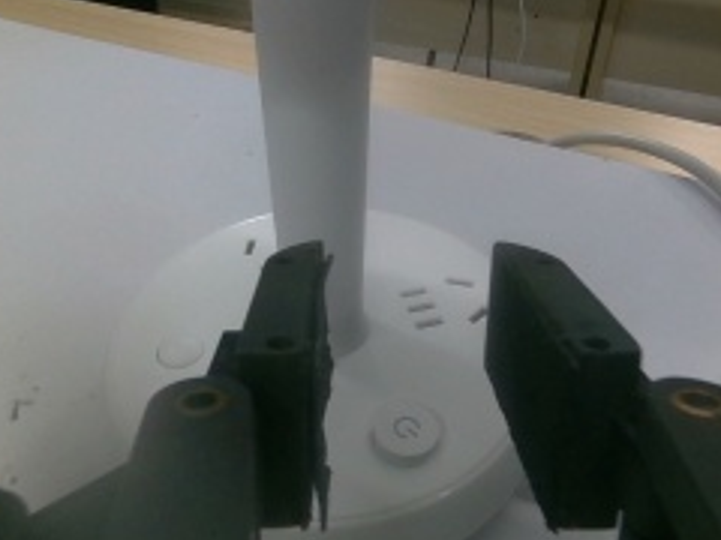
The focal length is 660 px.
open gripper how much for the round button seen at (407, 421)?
0.015 metres.
